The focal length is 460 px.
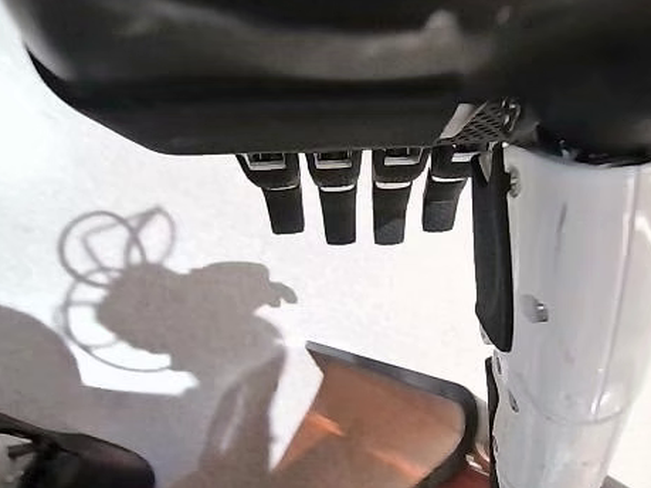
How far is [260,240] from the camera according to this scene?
530 mm

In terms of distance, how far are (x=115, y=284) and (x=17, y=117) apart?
0.187 metres

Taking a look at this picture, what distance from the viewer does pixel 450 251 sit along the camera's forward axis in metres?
0.623

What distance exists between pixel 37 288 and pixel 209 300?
151mm

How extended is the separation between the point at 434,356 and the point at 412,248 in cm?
14.5

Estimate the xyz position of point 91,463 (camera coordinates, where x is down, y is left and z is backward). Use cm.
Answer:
(18.2, 19.3, -38.6)

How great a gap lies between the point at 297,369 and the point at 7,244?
299mm

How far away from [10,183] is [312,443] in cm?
39.2

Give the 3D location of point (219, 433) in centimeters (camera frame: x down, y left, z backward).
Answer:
(19.0, 10.6, -45.7)

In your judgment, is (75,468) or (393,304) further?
(393,304)

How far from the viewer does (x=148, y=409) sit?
442 mm

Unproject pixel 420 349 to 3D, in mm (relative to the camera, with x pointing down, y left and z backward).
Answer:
(135, -122, -566)

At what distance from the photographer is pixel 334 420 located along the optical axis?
501 mm

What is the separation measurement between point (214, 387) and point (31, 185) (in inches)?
10.31

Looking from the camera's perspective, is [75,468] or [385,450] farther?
[385,450]

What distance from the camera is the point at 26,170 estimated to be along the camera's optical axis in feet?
1.529

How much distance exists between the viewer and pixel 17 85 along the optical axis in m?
0.484

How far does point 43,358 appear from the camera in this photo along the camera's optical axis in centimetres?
42.7

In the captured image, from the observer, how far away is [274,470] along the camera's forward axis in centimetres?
46.4

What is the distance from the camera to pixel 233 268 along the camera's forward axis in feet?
1.672

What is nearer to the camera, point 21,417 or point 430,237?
point 21,417
